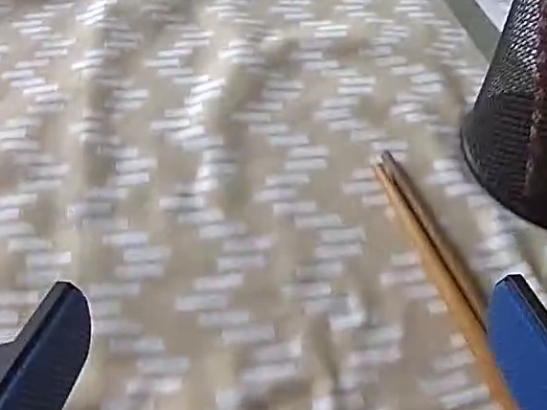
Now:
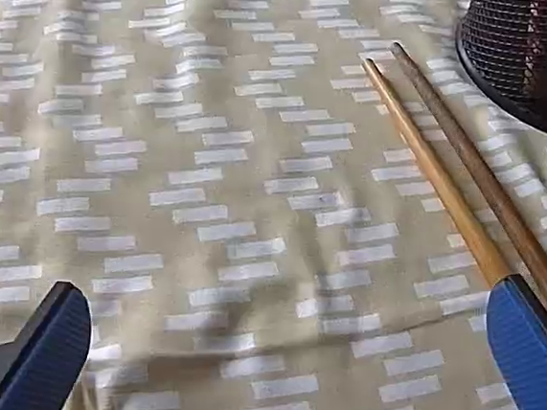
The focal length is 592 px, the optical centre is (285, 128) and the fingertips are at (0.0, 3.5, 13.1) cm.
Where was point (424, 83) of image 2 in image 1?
[430, 185]
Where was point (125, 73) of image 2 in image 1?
[148, 176]
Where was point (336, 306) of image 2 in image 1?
[348, 403]
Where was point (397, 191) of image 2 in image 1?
[403, 294]
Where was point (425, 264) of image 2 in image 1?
[429, 363]
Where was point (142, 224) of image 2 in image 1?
[170, 328]
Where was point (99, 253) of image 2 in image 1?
[131, 355]
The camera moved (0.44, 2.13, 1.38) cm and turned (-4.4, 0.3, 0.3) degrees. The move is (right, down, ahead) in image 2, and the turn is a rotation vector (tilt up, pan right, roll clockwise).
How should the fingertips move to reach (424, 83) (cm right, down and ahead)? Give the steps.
Same point in image 1: (430, 185)
Lens distortion: small
With the camera's turn undone = (430, 185) rotated by (4.4, -0.3, -0.3) degrees = (426, 139)
Disparity in y = 139 - 83 = 56 px
Pixels from centre = 139 - 128 = 11 px
Depth = (focal length * move down - pixels from centre * move ahead) / disparity = (592 * 2.13 - 11 * 1.38) / 56 = (1260.96 - 15.18) / 56 = 1245.78 / 56 = 22.2 cm
Right of the camera = (x - centre x) * depth / focal length = (424 - 285) * 22.2 / 592 = 5.2 cm
Down from the camera = (y - centre y) * depth / focal length = (83 - 128) * 22.2 / 592 = -1.7 cm
From the fingertips = (right, down, depth) - fingertips = (5.2, -1.7, 22.2) - (0.0, 3.5, 13.1) = (5.2, -5.2, 9.1) cm
If I closed now, would that point be between the fingertips? no
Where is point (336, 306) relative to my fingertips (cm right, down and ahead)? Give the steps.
Same point in image 1: (348, 403)
Lens distortion: too large to triangulate
Depth ≈ 15.3 cm
Right of the camera ≈ 1.4 cm
Down from the camera ≈ 4.8 cm
From the fingertips = (right, down, depth) - fingertips = (1.4, 4.8, 15.3) - (0.0, 3.5, 13.1) = (1.4, 1.3, 2.2) cm
If I closed now, would that point be between the fingertips? no
